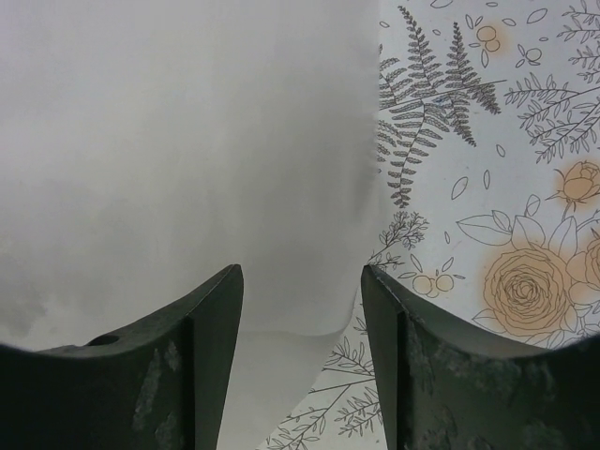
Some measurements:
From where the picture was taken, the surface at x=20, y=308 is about 194 mm away.
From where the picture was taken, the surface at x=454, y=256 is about 174 mm away.
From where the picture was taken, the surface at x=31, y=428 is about 42 mm away.
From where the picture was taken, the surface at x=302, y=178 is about 182 mm away.
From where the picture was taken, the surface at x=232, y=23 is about 189 mm away.
